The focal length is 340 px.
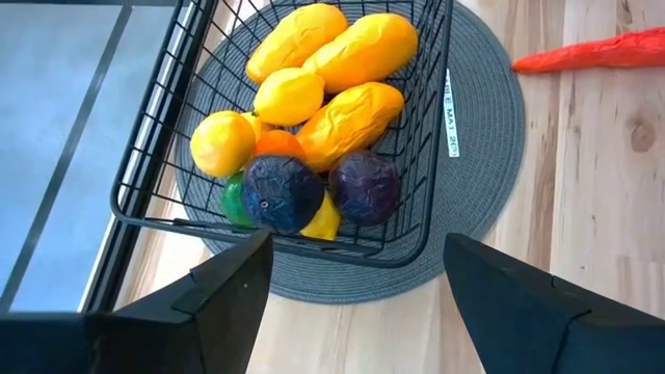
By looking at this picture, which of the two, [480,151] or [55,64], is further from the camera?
[55,64]

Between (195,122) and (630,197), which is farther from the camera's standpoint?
(195,122)

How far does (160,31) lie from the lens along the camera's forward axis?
5.385ft

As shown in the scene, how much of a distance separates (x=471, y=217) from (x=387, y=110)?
121 mm

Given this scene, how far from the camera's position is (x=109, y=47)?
1.691 metres

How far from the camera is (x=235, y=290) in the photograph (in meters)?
0.075

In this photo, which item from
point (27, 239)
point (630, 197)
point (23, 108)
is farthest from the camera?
point (23, 108)

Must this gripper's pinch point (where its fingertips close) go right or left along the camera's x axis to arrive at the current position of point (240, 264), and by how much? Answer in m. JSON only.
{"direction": "left", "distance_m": 0.032}

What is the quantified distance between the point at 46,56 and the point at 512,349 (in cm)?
243.4

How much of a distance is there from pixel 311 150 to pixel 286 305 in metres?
0.146

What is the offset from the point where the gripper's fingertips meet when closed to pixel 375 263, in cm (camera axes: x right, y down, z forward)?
(1.4, 2.3, 8.5)

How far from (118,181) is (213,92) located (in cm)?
18.3

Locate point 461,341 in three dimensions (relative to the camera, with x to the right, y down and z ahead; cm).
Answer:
(10.5, 12.5, 27.6)

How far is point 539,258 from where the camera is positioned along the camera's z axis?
28.0 cm

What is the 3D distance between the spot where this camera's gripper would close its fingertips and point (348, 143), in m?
0.196

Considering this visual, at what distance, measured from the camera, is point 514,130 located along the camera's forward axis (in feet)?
1.019

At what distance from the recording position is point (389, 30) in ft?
0.973

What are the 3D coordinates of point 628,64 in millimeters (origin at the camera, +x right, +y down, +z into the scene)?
(263, -112, 298)

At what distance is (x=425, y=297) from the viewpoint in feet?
0.953

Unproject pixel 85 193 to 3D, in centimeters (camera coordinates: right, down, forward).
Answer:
(-109.8, 1.7, 146.9)

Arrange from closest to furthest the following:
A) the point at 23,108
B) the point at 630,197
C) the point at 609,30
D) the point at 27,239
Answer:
the point at 630,197, the point at 609,30, the point at 27,239, the point at 23,108

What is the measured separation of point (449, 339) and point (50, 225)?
179.3 cm

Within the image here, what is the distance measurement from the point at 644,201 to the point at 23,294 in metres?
1.970

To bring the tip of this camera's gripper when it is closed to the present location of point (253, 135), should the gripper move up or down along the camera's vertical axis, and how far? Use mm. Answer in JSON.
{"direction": "up", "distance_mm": 65}

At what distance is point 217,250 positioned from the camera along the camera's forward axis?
34.2 cm

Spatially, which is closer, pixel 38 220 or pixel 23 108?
pixel 38 220

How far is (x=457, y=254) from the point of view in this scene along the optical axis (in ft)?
0.316
